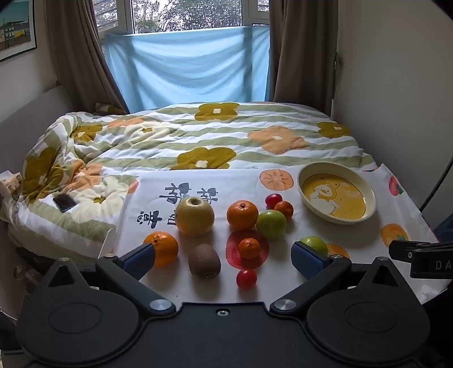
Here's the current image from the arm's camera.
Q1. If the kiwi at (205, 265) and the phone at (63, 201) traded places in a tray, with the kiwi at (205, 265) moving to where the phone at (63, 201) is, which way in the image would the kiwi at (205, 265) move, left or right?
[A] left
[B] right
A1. [A] left

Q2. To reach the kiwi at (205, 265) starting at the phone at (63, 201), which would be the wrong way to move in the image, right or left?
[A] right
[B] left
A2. [B] left

